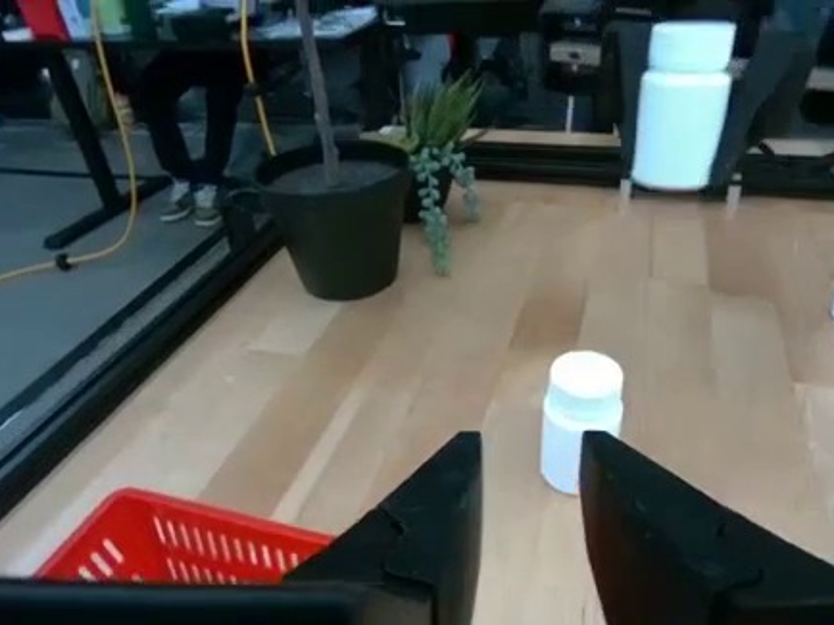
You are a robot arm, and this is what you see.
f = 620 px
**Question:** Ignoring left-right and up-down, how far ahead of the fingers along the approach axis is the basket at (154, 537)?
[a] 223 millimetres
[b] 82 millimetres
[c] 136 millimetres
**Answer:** c

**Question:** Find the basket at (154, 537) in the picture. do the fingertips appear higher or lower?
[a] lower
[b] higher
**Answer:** b

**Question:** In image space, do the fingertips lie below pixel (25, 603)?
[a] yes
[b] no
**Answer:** b

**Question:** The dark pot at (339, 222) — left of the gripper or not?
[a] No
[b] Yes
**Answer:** b

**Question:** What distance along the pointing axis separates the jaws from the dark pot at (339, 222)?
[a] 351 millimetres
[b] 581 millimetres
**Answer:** a

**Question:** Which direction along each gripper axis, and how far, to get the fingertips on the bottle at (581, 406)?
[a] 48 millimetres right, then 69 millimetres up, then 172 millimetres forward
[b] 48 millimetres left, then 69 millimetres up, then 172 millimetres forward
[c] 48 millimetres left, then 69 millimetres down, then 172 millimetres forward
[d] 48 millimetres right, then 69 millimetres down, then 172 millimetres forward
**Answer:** d

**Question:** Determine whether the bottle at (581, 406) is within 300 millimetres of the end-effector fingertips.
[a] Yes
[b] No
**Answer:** a

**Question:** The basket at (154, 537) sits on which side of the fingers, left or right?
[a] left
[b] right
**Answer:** a

